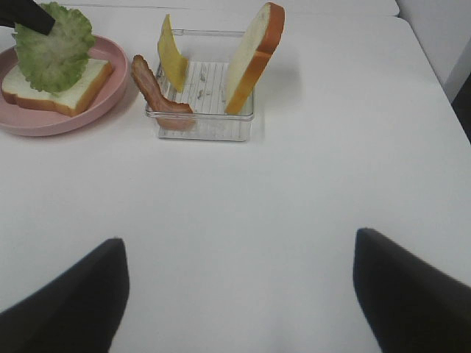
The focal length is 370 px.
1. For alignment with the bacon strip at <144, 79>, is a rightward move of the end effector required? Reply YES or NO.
NO
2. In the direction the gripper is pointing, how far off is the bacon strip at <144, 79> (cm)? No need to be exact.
35 cm forward.
